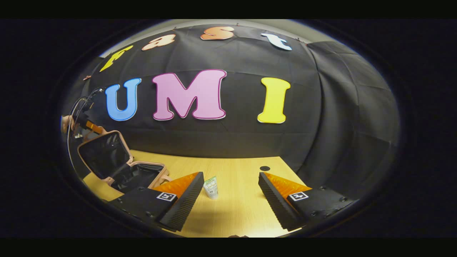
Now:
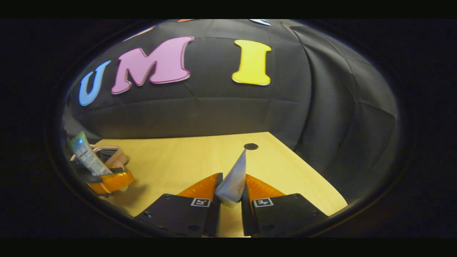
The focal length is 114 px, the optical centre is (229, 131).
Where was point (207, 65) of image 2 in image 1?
[239, 106]
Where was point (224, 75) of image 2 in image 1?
[251, 115]
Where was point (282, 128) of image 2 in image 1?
[290, 154]
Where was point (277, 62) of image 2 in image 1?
[294, 98]
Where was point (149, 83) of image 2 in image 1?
[192, 117]
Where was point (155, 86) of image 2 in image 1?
[196, 120]
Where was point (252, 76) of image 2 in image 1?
[272, 116]
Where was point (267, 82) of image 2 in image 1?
[283, 120]
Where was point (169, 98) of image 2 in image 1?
[207, 129]
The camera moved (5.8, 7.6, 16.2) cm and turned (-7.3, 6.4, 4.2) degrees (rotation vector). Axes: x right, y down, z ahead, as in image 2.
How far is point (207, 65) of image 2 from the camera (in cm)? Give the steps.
Same point in image 1: (239, 106)
Lens distortion: too large to triangulate
Depth: about 36.1 cm
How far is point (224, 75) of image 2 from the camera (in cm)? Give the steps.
Same point in image 1: (251, 115)
Lens distortion: too large to triangulate
Depth: about 39.6 cm
